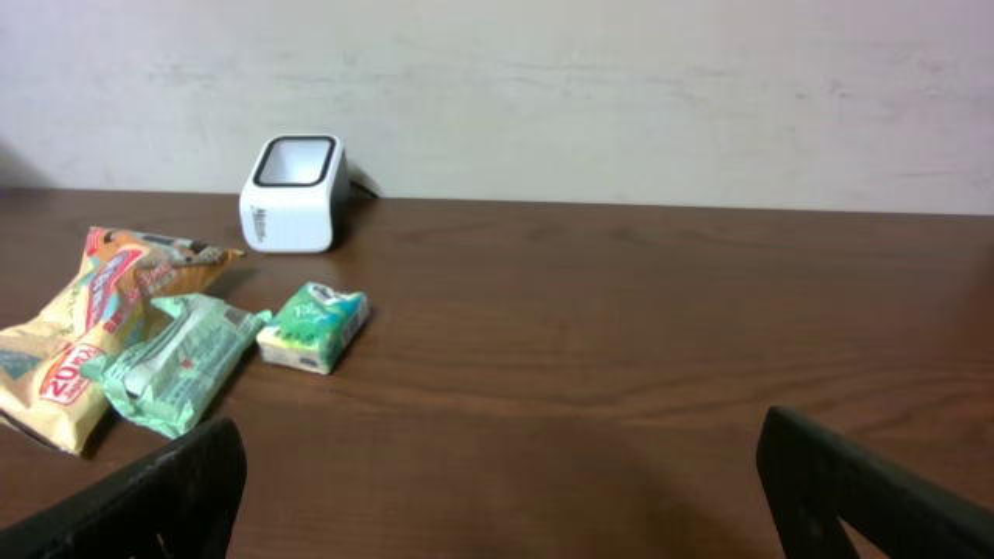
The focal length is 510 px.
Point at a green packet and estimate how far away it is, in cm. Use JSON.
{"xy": [160, 379], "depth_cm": 30.0}
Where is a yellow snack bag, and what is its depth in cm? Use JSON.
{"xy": [140, 266], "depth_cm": 36.3}
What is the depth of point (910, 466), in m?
0.280
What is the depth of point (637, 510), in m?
0.261
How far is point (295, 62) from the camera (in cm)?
54.7
